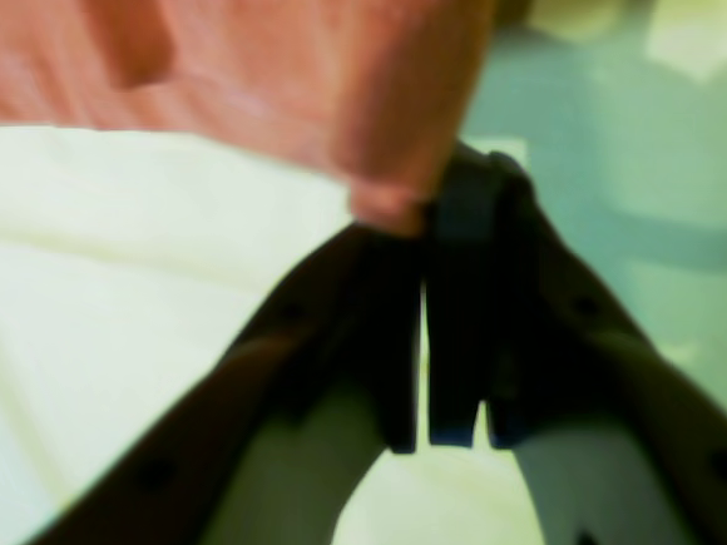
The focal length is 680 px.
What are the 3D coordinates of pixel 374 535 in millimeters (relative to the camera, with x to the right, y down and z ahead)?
(6, 109, 292)

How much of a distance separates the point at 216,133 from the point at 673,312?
135 mm

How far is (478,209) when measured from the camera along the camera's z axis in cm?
9.3

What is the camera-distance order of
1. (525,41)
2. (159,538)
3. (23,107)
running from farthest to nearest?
(23,107)
(525,41)
(159,538)

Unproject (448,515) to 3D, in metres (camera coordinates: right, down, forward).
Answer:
(0.033, 0.092, 0.262)

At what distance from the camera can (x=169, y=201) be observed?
0.232 m

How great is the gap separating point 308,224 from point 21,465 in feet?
0.926

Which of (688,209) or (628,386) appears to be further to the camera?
(688,209)

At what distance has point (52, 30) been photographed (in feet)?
0.633

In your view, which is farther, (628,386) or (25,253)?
(25,253)

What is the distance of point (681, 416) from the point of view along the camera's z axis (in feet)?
0.219

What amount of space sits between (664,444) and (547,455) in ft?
0.103

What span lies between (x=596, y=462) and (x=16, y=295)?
11.35 inches

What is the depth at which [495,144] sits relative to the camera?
0.164 metres

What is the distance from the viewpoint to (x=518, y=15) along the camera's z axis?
14.4 cm

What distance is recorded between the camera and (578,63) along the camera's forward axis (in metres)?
0.144

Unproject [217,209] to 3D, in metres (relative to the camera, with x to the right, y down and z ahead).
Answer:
(-0.045, -0.020, 0.224)

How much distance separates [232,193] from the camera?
217mm

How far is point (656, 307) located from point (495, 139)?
0.201 feet

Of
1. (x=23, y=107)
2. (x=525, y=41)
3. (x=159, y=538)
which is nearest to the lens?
(x=159, y=538)

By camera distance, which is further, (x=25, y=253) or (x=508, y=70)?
(x=25, y=253)

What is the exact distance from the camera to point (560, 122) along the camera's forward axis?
154mm
